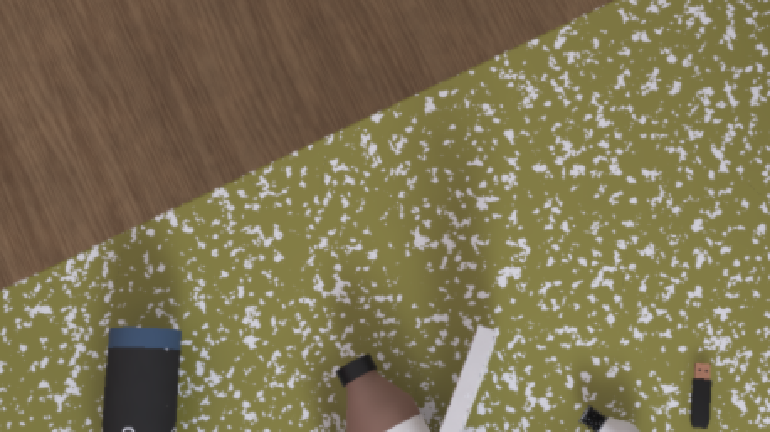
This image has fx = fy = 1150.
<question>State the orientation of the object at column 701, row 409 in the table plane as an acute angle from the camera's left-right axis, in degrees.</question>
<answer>84 deg.</answer>
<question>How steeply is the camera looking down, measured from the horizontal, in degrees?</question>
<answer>79 deg.</answer>
